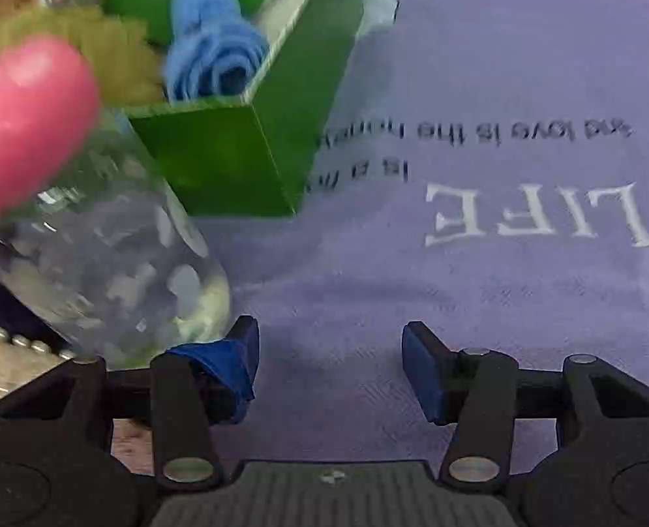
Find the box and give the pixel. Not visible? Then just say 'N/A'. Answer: [256, 150]
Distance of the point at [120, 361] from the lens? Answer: approximately 0.16 m
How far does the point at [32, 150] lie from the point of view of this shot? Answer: approximately 0.11 m
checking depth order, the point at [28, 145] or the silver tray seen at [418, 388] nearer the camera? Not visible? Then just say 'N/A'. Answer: N/A
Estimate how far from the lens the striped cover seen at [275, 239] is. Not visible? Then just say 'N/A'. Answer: N/A
